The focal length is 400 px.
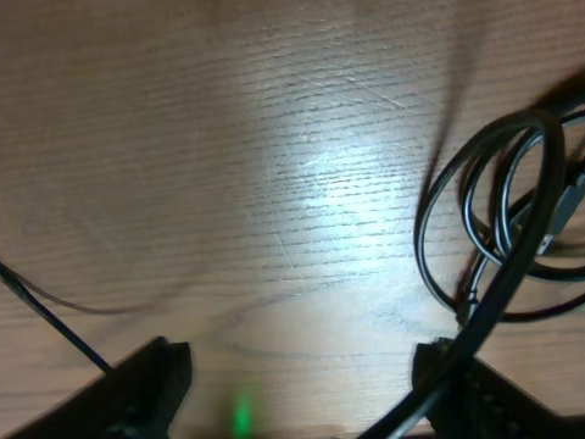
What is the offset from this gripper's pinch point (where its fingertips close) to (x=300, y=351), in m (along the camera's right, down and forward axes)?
(0.004, 0.054, 0.167)

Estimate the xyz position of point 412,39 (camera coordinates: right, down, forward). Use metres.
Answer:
(0.045, -0.067, 0.147)

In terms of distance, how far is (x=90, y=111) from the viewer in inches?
6.45

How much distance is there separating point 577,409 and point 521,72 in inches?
11.69

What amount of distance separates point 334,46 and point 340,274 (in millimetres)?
119

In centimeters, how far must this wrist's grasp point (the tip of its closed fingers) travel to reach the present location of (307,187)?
10.3

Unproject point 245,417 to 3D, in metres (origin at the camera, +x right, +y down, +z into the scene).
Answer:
(-0.037, 0.158, 0.314)

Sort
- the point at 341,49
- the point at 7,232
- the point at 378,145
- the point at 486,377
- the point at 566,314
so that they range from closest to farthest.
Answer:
the point at 486,377 → the point at 341,49 → the point at 378,145 → the point at 7,232 → the point at 566,314

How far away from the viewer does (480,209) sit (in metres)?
0.19

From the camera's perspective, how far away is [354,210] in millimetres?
193

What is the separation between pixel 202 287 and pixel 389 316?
113 mm

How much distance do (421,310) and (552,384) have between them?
14.4 centimetres

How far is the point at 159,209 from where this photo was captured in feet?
0.63

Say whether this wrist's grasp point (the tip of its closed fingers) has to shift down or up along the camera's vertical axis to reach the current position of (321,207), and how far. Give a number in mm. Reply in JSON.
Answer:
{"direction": "up", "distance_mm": 39}

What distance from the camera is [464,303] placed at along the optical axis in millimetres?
225

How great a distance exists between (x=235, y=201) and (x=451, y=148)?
102mm

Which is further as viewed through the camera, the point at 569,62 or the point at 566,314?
the point at 566,314

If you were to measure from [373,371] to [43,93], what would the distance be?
0.25m

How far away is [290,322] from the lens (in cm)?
24.4

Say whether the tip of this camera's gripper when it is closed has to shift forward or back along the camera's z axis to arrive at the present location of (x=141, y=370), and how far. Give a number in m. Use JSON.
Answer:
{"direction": "back", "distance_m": 0.019}

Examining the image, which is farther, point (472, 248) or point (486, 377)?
point (472, 248)

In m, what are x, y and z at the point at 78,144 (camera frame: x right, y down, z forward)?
(-0.092, -0.032, 0.173)

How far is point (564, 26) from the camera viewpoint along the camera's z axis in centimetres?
14.3

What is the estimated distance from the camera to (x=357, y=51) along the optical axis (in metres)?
0.15

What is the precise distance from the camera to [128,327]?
24.6cm

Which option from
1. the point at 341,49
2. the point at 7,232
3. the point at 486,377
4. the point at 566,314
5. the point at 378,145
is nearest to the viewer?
the point at 486,377
